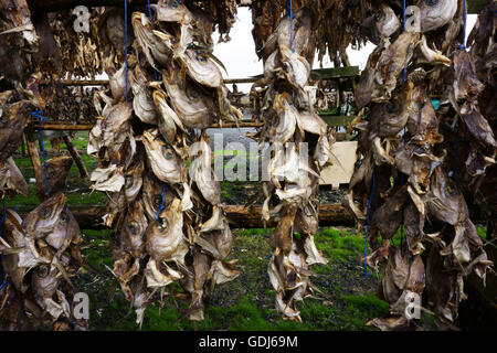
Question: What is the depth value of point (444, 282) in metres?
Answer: Approx. 1.87 m

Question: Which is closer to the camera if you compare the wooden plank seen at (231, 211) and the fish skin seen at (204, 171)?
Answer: The fish skin

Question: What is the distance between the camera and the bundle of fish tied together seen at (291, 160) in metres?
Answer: Approx. 1.64 m

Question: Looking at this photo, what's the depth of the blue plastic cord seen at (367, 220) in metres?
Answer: Approx. 1.88 m

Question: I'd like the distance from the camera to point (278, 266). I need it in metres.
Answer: Approx. 1.82 m

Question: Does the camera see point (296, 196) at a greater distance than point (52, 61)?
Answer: No

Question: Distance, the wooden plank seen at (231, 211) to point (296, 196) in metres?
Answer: Approx. 1.13 m

